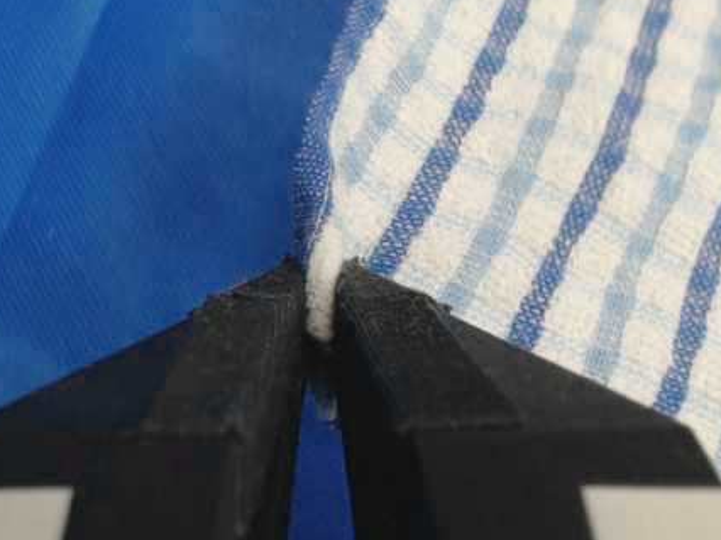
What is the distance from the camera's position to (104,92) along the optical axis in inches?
9.02

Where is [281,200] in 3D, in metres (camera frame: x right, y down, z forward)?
(-0.016, -0.014, 0.224)

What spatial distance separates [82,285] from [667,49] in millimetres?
132

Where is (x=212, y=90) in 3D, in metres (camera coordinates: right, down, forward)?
(-0.032, -0.039, 0.231)

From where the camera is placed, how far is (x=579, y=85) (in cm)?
22.6

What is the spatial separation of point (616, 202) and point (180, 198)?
0.09 metres

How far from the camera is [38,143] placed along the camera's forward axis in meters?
0.22

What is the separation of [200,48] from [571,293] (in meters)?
0.10

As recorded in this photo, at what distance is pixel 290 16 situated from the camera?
236mm

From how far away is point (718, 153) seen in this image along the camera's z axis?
22.6 cm

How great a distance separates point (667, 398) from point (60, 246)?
123 mm

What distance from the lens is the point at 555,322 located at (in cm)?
20.7

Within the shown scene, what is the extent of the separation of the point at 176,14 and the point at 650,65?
102mm

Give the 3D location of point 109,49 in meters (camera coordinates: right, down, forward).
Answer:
(-0.055, -0.048, 0.232)

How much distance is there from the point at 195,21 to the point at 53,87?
34 millimetres

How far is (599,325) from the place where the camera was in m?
0.21

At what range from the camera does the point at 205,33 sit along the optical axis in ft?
0.77

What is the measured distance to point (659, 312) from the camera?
0.700ft
